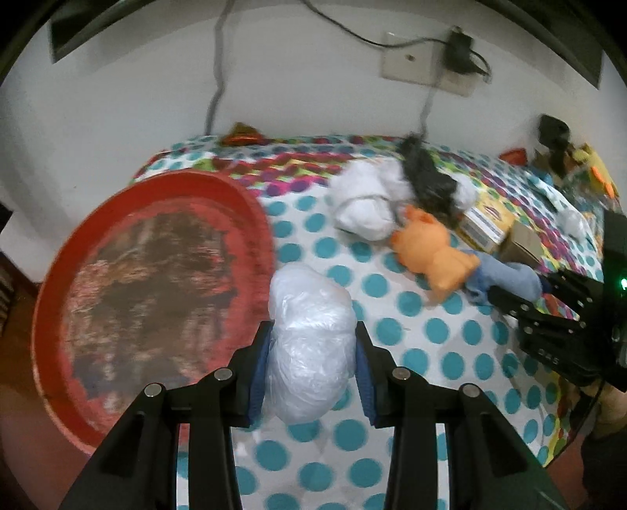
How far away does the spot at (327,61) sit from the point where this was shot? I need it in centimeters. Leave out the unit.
26.5
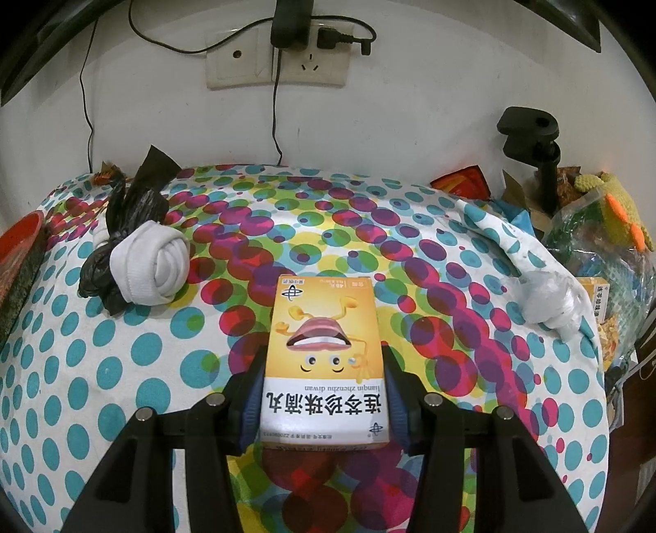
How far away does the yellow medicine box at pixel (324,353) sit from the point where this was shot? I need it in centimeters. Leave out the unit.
10.5
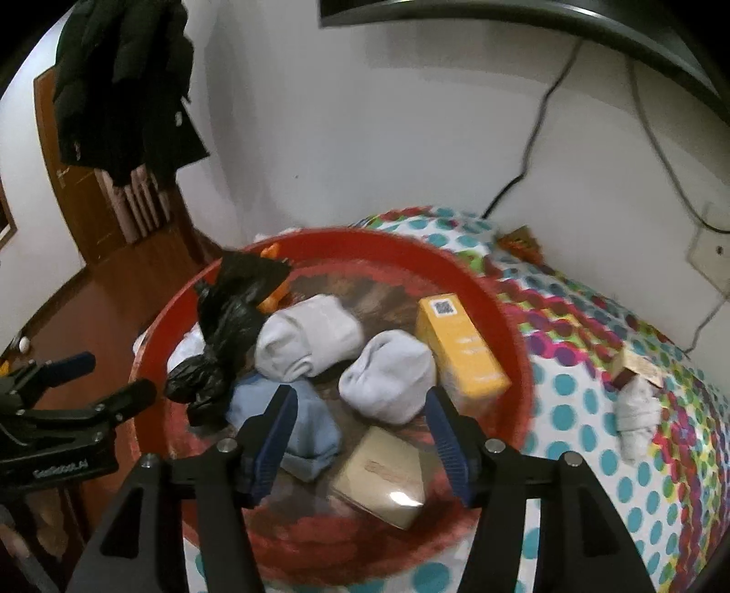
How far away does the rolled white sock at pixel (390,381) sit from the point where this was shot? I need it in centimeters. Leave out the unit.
16.8
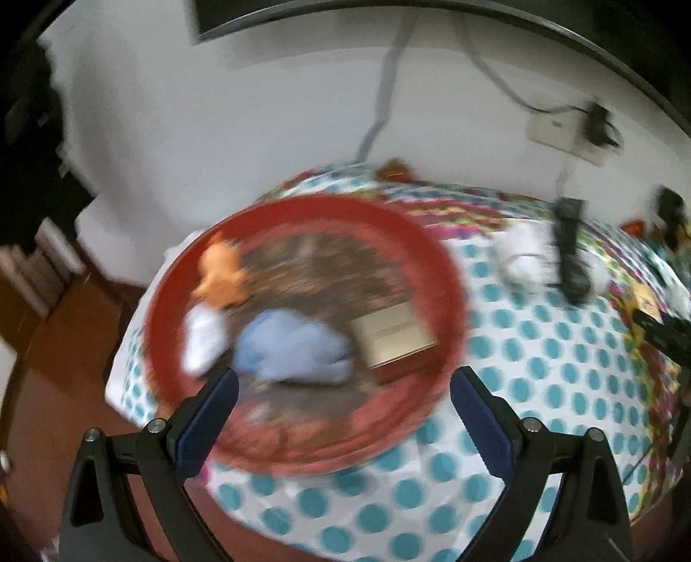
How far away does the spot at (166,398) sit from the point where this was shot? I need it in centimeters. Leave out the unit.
17.6
